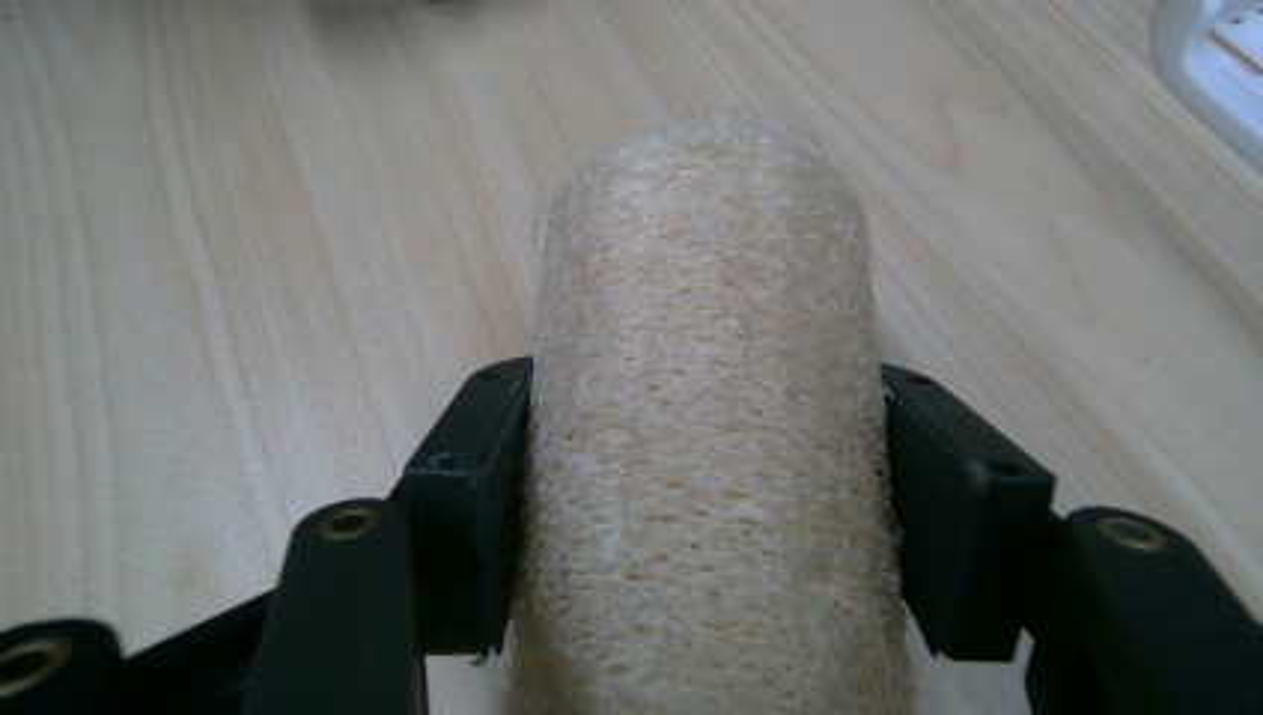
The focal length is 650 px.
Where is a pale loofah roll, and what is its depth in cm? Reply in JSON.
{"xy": [707, 594], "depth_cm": 5.3}
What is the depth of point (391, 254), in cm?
13.5
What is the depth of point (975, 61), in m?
0.157
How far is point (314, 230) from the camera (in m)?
0.138
